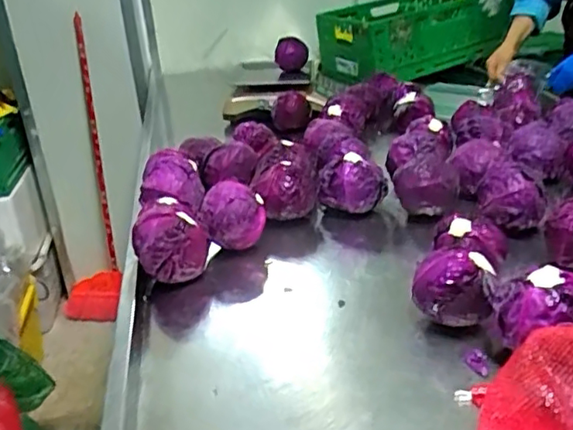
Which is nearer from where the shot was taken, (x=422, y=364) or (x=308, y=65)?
(x=422, y=364)

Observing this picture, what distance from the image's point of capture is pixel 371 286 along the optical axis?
832 millimetres

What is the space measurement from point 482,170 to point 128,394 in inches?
26.45

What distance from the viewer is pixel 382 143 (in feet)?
4.421

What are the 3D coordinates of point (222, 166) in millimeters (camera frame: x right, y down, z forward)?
(-117, -89, 1090)

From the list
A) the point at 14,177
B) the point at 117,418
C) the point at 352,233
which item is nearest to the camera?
the point at 117,418

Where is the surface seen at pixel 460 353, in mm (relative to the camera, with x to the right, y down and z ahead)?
(202, 160, 691)

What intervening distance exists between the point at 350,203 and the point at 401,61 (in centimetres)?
92.6

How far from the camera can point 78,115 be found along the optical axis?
72.48 inches

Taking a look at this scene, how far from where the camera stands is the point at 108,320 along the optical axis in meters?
2.083

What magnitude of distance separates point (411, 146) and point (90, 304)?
1480 mm

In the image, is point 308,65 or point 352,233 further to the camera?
point 308,65

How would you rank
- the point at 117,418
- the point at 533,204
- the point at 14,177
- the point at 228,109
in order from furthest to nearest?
the point at 14,177
the point at 228,109
the point at 533,204
the point at 117,418

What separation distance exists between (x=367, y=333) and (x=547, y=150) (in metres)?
0.635

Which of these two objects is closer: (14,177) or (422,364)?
(422,364)

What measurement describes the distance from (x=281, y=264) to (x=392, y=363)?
0.291 meters

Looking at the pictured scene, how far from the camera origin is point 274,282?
2.879ft

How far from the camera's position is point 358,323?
0.759 meters

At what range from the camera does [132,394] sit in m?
0.660

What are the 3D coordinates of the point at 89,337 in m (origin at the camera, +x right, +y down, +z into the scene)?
(-0.667, 0.415, 2.015)

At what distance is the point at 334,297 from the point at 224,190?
236 millimetres

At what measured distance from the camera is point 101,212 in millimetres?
1968

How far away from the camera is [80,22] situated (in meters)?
1.666
